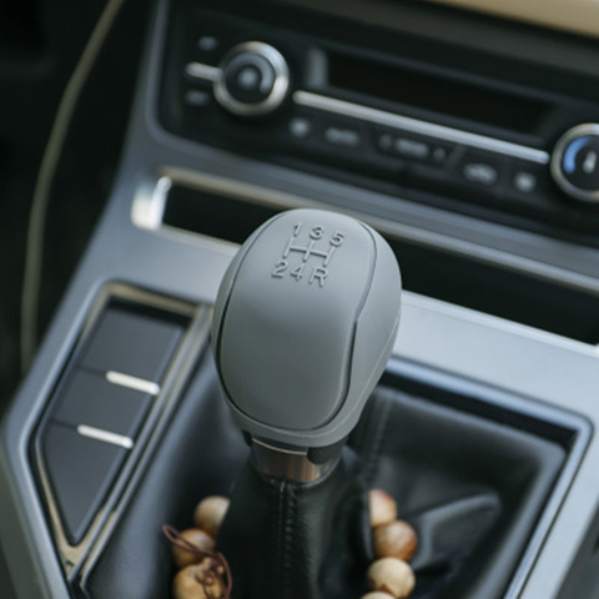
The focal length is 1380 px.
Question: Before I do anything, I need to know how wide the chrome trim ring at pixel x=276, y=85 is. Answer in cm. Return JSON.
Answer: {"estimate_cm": 4.1}

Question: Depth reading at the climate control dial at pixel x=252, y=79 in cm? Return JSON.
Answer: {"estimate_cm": 72.5}

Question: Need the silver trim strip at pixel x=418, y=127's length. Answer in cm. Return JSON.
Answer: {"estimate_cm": 13.6}

